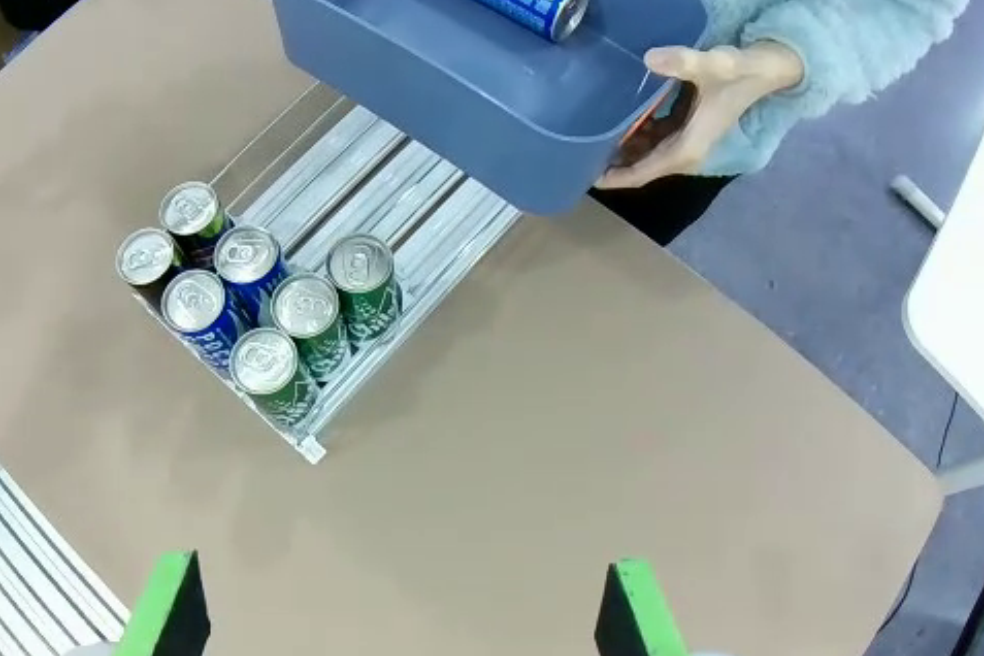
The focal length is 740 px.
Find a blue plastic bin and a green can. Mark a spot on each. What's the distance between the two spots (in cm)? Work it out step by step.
Blue plastic bin: at (522, 141), depth ≈ 41.7 cm
Green can: at (271, 374), depth ≈ 53.7 cm
Offset across the image ≈ 21.5 cm
Depth offset = 53.7 - 41.7 = 12.0 cm
Straight-line distance = √(offset across the image² + depth offset²) = √(21.5² + 12.0²) = 24.6 cm
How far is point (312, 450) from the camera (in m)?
0.650
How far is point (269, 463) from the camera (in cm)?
66.0
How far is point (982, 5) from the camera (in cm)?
186.0
